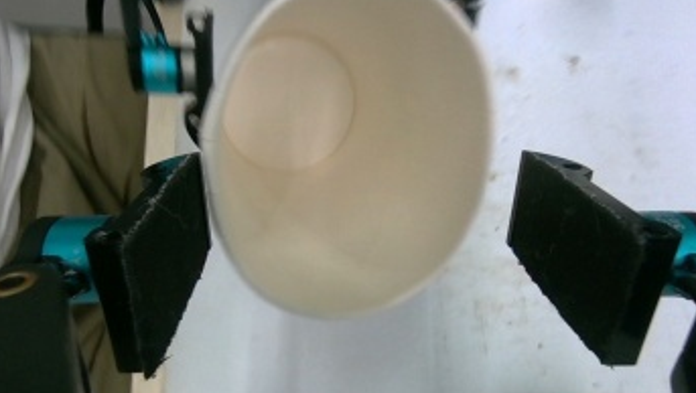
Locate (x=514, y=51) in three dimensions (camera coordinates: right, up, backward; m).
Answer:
(0.112, 0.098, -0.305)

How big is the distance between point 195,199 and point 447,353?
0.183 meters

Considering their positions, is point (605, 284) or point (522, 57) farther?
point (522, 57)

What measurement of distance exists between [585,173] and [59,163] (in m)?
0.305

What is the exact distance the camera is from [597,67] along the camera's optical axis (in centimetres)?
31.8

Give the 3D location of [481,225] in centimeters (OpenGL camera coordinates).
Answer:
(7.8, -1.7, -26.1)

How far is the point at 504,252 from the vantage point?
260 millimetres

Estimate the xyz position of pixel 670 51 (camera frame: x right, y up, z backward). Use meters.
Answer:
(0.238, 0.107, -0.339)

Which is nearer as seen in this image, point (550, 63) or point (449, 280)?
point (449, 280)

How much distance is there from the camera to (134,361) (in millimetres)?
73

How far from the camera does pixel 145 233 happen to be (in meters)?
0.074

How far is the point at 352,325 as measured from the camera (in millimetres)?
228

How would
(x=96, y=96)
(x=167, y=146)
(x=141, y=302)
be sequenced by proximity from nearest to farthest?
1. (x=141, y=302)
2. (x=167, y=146)
3. (x=96, y=96)

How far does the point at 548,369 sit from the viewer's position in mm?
245

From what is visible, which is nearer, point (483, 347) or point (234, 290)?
point (234, 290)

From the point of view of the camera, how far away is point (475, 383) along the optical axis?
0.234 m

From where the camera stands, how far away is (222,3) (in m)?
0.265

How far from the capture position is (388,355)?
22.8cm

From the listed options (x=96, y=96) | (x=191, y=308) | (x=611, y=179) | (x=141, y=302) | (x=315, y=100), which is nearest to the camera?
(x=141, y=302)

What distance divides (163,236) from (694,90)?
1.280ft

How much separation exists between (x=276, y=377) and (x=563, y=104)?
249mm

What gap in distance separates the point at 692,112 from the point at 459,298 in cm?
23.2

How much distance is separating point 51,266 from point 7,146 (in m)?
0.251
